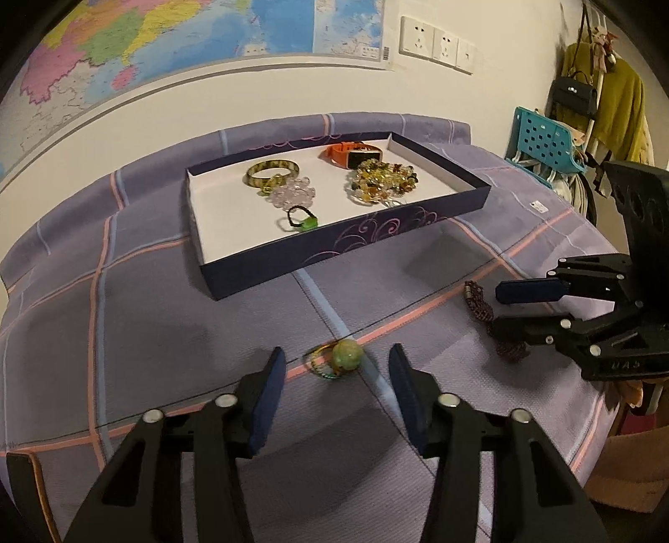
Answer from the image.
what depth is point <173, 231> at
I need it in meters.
The camera is 0.203 m from point <173, 231>.
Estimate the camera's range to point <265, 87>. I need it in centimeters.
Its depth is about 28.3 cm.
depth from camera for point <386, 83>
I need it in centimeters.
About 36.0 cm.
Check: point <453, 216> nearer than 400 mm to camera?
yes
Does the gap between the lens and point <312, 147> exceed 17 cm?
yes
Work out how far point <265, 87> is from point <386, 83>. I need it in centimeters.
Roughly 23.2 cm.
